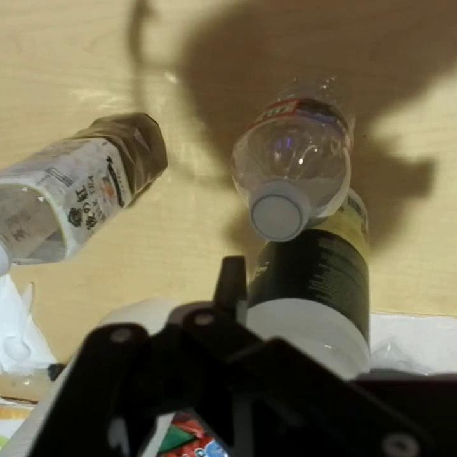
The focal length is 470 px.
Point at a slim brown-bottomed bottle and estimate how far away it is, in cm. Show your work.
Position in the image: (44, 204)
Opposite edges: (22, 160), (72, 254)
Size in the image = sqrt((72 - 22)^2 + (254 - 160)^2) = 106 px
True size ≈ 6.6 cm
Distance = focal length * true size / size in the image = 470 * 6.6 / 106 = 29.3 cm
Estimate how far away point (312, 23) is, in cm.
36.1
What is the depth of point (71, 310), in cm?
54.5
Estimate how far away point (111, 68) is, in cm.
40.2
